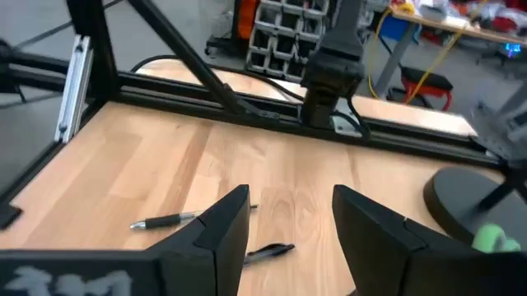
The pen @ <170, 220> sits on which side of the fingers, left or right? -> Left.
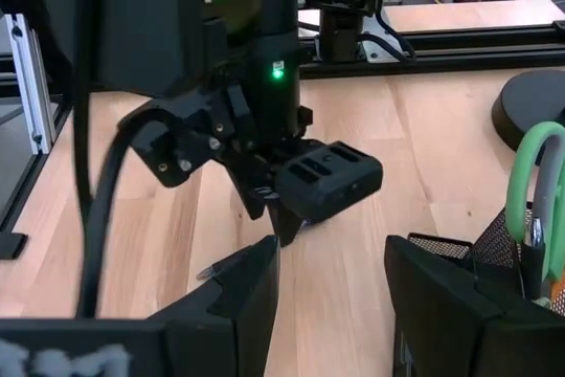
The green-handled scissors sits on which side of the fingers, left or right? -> Right.
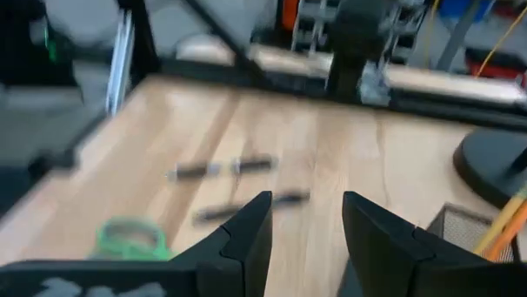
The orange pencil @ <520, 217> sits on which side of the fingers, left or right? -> Right.
